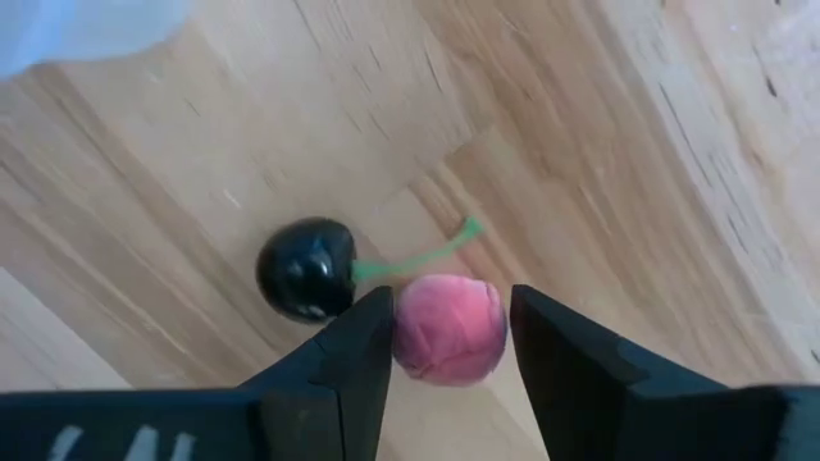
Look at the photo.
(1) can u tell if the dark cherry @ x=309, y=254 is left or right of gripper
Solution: left
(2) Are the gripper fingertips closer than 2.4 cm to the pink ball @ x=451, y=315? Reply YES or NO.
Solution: YES
